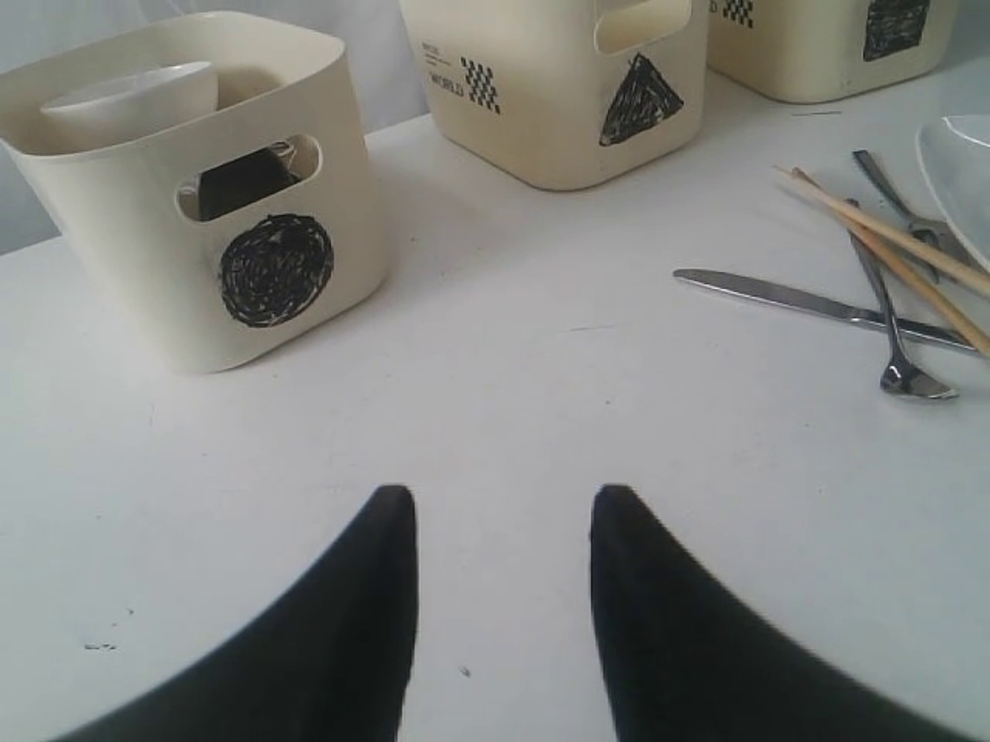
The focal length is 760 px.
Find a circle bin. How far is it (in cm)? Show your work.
Position in the image: (203, 255)
Opposite edges: (65, 236), (364, 141)
Span in the image = sqrt((364 - 65)^2 + (236 - 141)^2) = 314 px
True span: about 16.2 cm
Distance = focal length * true span / span in the image = 760 * 16.2 / 314 = 39.2 cm
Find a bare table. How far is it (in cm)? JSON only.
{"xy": [511, 373], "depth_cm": 39.7}
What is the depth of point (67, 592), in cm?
32.6
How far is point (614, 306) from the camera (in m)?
0.430
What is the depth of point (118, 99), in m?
0.476
